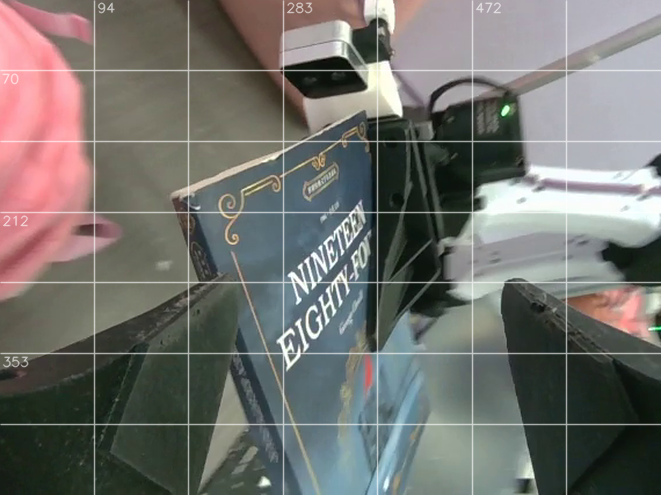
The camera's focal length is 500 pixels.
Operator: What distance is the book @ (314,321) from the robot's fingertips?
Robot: About 73 mm.
